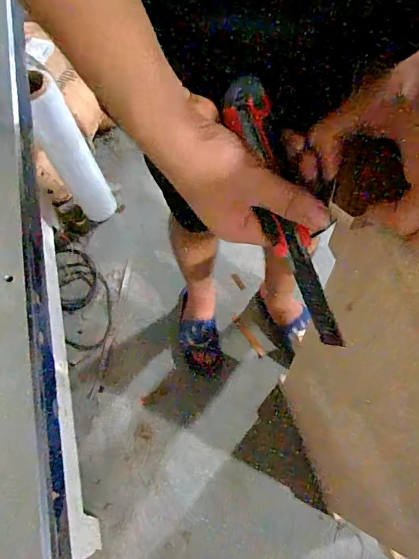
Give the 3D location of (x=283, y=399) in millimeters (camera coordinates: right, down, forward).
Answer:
(197, 319, 1155)

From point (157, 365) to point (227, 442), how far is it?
27.9 centimetres

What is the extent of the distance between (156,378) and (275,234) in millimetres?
924

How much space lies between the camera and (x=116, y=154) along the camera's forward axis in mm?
1425

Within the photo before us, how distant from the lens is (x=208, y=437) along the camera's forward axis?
1.154 metres

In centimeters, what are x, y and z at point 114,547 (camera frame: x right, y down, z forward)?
(-21.9, 61.7, 99.7)

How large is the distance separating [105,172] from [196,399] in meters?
0.763

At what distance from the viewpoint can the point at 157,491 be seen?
108.1 cm

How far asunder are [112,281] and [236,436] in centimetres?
58.7

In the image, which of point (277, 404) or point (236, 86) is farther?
point (277, 404)

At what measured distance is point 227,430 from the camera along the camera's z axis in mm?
1159

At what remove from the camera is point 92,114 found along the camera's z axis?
136.5cm

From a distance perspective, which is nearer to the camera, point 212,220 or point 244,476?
point 212,220

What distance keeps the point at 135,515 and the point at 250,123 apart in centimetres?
101.2

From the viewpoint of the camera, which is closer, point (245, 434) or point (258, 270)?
point (245, 434)

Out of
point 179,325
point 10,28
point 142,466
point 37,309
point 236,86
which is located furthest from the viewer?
point 179,325

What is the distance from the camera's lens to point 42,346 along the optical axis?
16.71 inches

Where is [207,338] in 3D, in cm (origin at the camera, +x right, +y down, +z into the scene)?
(-0.6, 16.6, 122.1)

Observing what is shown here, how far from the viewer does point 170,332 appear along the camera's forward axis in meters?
1.225

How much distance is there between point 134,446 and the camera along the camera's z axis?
1.109m

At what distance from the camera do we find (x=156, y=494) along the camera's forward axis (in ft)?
3.536

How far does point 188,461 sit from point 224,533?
186 millimetres

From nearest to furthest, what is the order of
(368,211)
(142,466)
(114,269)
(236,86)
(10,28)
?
(368,211) < (236,86) < (10,28) < (142,466) < (114,269)
